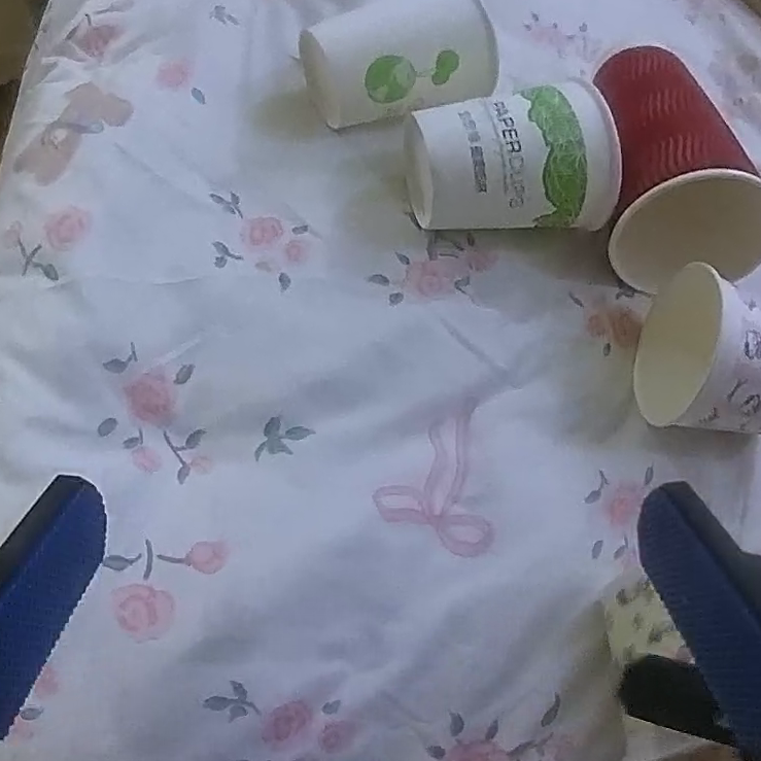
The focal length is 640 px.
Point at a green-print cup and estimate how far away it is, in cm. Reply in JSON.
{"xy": [516, 157], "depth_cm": 25.2}
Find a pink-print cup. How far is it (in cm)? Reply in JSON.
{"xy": [725, 352], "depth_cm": 21.7}
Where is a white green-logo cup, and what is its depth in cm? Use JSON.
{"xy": [395, 65], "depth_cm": 28.0}
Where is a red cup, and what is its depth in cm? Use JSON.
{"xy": [686, 168], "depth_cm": 24.1}
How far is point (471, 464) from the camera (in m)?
0.244
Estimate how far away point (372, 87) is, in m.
0.283
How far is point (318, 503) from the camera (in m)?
0.226
